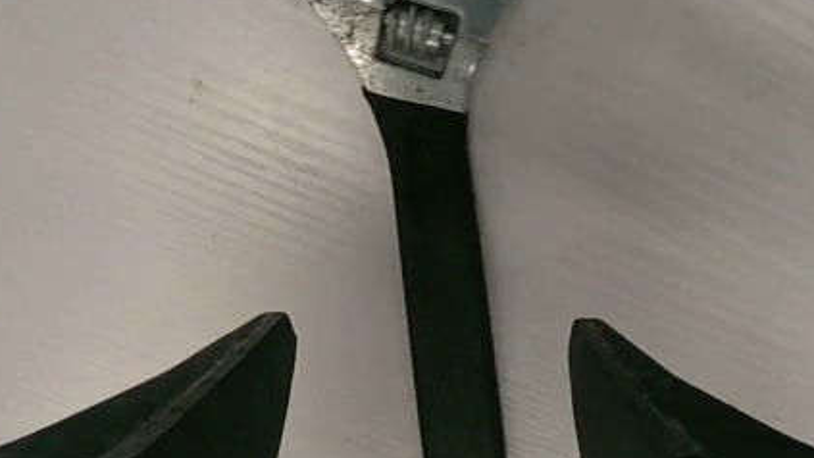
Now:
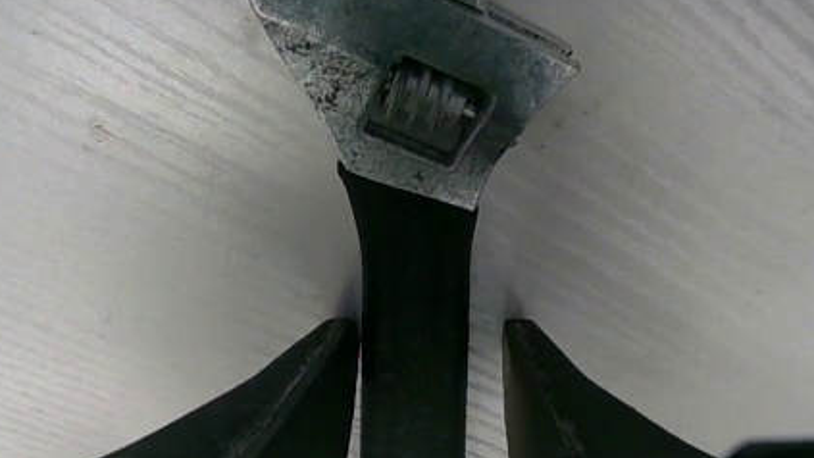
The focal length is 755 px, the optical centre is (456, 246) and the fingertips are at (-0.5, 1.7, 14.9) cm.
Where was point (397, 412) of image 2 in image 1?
[432, 300]
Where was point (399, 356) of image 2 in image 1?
[426, 241]
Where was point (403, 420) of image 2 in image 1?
[437, 310]
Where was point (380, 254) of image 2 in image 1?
[401, 156]
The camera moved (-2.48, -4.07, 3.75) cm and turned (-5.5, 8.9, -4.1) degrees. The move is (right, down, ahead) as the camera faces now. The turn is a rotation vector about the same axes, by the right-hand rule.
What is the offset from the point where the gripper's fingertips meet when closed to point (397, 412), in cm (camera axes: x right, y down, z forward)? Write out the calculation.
In image 1: (432, 300)
Lens distortion: small
With the camera's turn undone = (432, 300) rotated by (5.5, -8.9, 4.1) degrees = (312, 222)
Shift in y = 222 − 412 = -190 px
Pixels from centre = 222 − 246 = -24 px
Depth = (focal length × move down − pixels from centre × move ahead) ÷ shift = (755 × (-4.07) − (-24) × 3.75) ÷ (-190) = (-3072.85 − (-90)) ÷ (-190) = -2982.85 ÷ (-190) = 15.7 cm
Right of the camera = (x − centre x) × depth ÷ focal length = (397 − 456) × 15.7 ÷ 755 = -1.2 cm
Down from the camera = (y − centre y) × depth ÷ focal length = (412 − 246) × 15.7 ÷ 755 = 3.5 cm
Offset = (right, down, depth) − fingertips = (-1.2, 3.5, 15.7) − (-0.5, 1.7, 14.9) = (-0.7, 1.8, 0.8) cm
Between the fingers? maybe
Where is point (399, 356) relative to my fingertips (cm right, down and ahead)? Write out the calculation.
In image 1: (426, 241)
Lens distortion: small
With the camera's turn undone = (426, 241) rotated by (5.5, -8.9, 4.1) degrees = (309, 161)
Shift in y = 161 − 356 = -195 px
Pixels from centre = 161 − 246 = -85 px
Depth = (focal length × move down − pixels from centre × move ahead) ÷ shift = (755 × (-4.07) − (-85) × 3.75) ÷ (-195) = (-3072.85 − (-318.75)) ÷ (-195) = -2754.1 ÷ (-195) = 14.1 cm
Right of the camera = (x − centre x) × depth ÷ focal length = (399 − 456) × 14.1 ÷ 755 = -1.1 cm
Down from the camera = (y − centre y) × depth ÷ focal length = (356 − 246) × 14.1 ÷ 755 = 2.1 cm
Offset = (right, down, depth) − fingertips = (-1.1, 2.1, 14.1) − (-0.5, 1.7, 14.9) = (-0.6, 0.4, -0.8) cm
Between the fingers? yes
